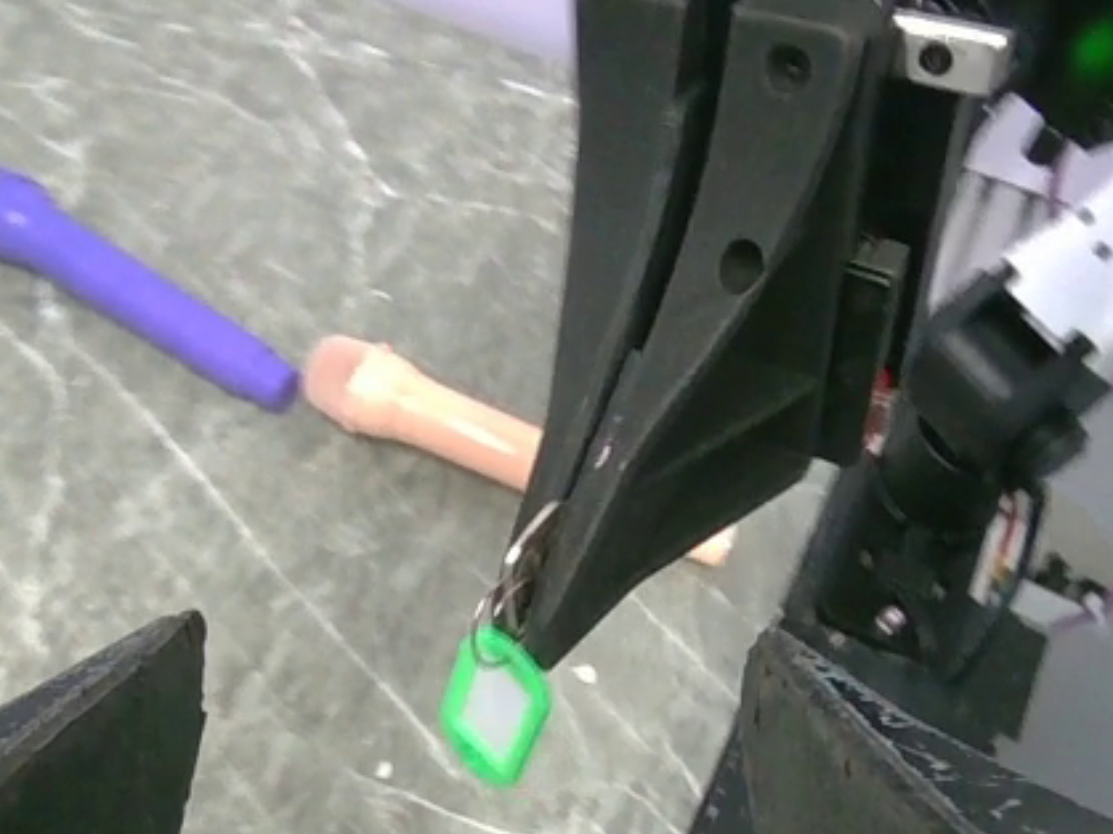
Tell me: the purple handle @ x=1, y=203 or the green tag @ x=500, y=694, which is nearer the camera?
the green tag
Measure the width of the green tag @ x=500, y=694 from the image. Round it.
2 centimeters
